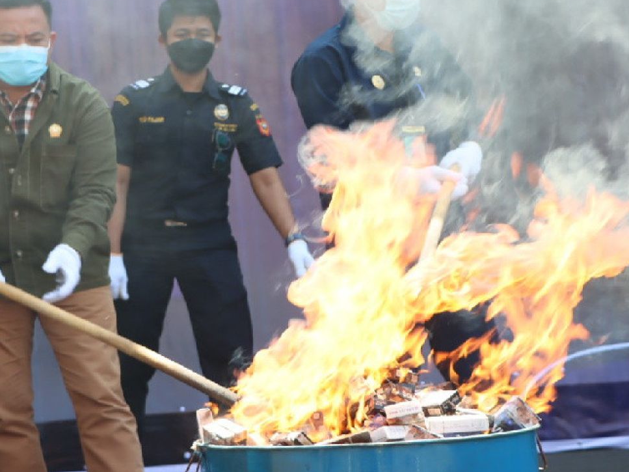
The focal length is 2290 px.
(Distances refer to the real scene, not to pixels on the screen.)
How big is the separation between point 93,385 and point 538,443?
7.89 ft

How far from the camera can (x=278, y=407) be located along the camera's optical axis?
22.5 ft

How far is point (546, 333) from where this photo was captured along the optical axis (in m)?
7.80

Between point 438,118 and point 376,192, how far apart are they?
1.23m

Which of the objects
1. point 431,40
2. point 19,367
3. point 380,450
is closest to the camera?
point 380,450

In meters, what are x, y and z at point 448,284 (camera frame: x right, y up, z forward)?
(0.45, -0.16, 7.74)

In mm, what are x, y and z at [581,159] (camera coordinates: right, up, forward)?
(1239, 354, 10675)

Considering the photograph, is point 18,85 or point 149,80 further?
point 149,80

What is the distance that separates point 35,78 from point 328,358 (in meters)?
2.28

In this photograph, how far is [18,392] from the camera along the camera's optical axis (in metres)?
8.37

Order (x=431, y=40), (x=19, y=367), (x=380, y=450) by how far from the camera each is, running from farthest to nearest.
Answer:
(x=431, y=40) > (x=19, y=367) > (x=380, y=450)

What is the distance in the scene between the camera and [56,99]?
28.7 feet

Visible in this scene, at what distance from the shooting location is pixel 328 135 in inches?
387

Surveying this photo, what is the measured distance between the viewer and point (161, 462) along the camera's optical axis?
35.5ft

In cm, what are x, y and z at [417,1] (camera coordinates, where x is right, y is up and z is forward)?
(44, 100, 979)

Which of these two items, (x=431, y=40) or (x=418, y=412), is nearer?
(x=418, y=412)

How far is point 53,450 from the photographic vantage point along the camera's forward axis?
10.6 metres

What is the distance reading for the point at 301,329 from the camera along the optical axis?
8.83 m

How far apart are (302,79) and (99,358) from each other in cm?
199

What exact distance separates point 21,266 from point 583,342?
135 inches

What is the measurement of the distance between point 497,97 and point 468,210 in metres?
0.63

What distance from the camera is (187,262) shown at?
10316 mm

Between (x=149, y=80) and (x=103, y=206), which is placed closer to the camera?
(x=103, y=206)
